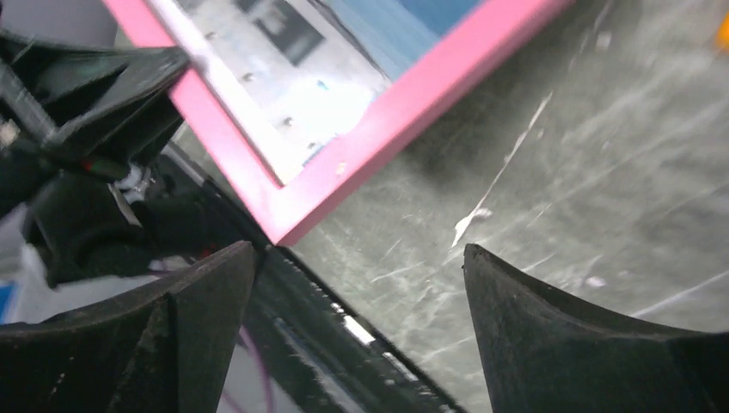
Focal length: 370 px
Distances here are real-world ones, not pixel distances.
Euclidean point 529,148–point 255,63 - 17.5 cm
point 186,187 depth estimate - 41.2 cm
est. distance point 33,112 to point 281,83 - 12.8 cm
camera range to point 529,148 - 23.8 cm
